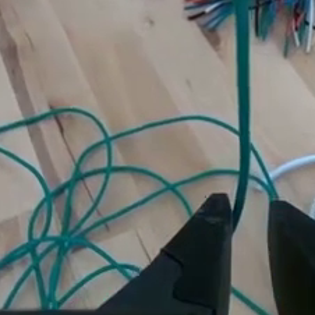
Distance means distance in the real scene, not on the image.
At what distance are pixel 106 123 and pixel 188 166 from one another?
0.057 meters

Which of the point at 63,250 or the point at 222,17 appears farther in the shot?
the point at 222,17

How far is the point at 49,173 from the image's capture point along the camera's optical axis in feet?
0.848

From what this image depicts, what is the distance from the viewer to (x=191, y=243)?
0.078 m

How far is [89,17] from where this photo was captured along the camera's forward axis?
319 mm

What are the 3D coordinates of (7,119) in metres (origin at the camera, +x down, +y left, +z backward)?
(-0.023, 0.087, -0.276)

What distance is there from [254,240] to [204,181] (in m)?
0.043

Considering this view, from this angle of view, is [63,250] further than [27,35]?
No

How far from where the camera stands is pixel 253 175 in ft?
0.845

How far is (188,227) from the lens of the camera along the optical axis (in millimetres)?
86

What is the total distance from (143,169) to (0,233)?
3.18 inches

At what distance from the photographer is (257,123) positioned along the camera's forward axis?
0.276 metres

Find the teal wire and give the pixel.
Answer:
(244,151)

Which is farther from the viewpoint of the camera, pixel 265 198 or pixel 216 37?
pixel 216 37

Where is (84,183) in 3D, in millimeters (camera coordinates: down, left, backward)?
(14, 39, -255)

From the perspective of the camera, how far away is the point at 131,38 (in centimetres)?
31.0

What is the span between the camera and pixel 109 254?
23.6cm

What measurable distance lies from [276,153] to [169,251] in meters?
0.203
